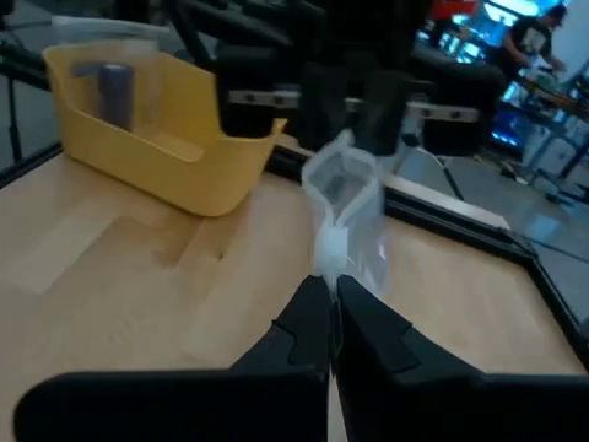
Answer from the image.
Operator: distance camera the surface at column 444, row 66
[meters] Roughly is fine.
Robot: 0.27 meters.
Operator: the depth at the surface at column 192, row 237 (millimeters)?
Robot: 450 millimeters.
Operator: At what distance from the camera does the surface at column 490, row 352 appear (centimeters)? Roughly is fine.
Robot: 46 centimeters.
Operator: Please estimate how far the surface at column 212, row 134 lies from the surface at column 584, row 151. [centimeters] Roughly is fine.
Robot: 459 centimeters.
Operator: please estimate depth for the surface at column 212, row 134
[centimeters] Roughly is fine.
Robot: 59 centimeters.
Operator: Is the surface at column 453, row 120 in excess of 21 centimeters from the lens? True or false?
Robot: True.
